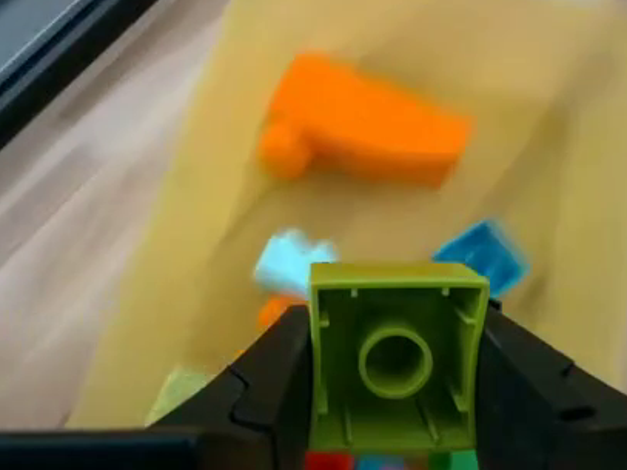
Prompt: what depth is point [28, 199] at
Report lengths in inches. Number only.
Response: 11.3

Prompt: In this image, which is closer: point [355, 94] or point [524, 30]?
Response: point [355, 94]

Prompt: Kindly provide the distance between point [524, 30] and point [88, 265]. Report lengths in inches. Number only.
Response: 11.2

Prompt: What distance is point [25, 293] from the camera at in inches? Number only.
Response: 10.7

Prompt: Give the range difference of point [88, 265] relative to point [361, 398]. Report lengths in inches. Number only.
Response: 6.8

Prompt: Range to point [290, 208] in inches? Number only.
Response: 10.7

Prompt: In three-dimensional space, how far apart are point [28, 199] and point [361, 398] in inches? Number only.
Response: 10.2

